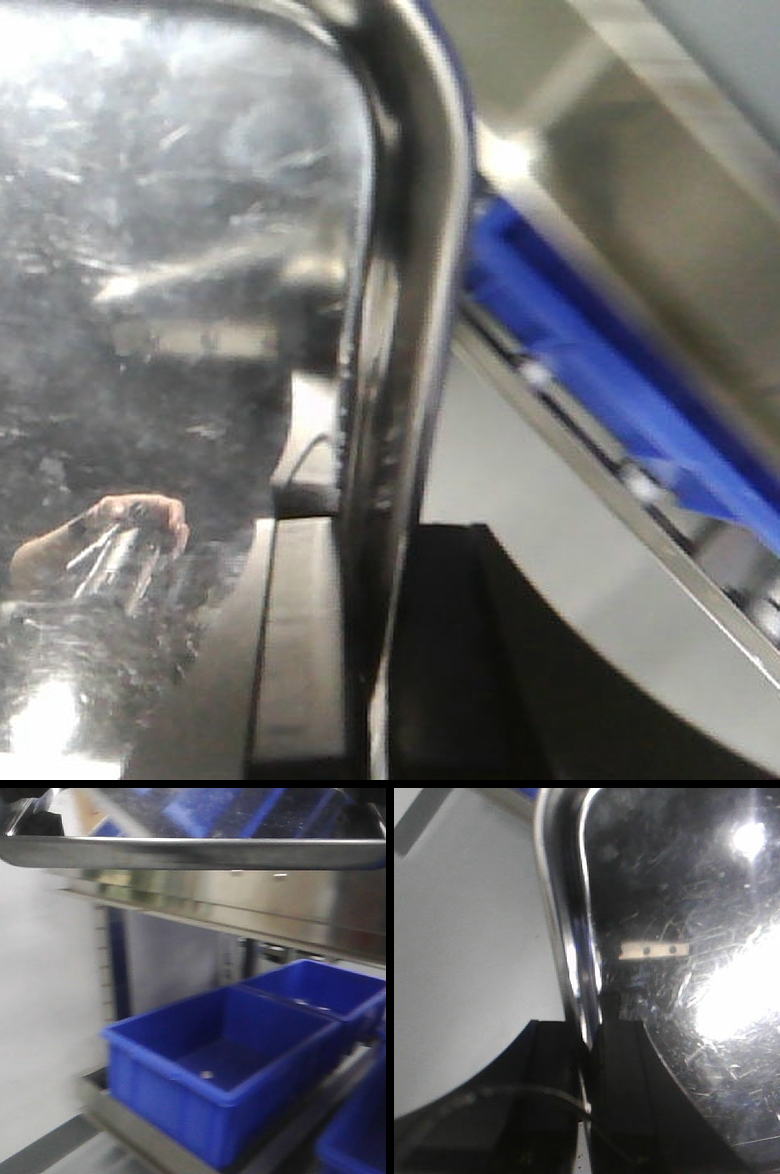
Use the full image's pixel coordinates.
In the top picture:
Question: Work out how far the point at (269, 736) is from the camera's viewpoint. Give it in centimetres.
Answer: The range from the camera to the point at (269, 736) is 7.3 cm.

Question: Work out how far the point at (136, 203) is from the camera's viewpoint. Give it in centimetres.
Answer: The range from the camera to the point at (136, 203) is 13.0 cm.

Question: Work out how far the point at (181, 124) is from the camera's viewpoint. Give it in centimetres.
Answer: The range from the camera to the point at (181, 124) is 12.5 cm.

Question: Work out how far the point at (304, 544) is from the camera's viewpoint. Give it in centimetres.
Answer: The range from the camera to the point at (304, 544) is 10.7 cm.

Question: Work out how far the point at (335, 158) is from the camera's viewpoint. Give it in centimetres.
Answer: The range from the camera to the point at (335, 158) is 12.2 cm.

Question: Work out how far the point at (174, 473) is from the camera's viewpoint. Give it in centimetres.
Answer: The range from the camera to the point at (174, 473) is 15.0 cm.

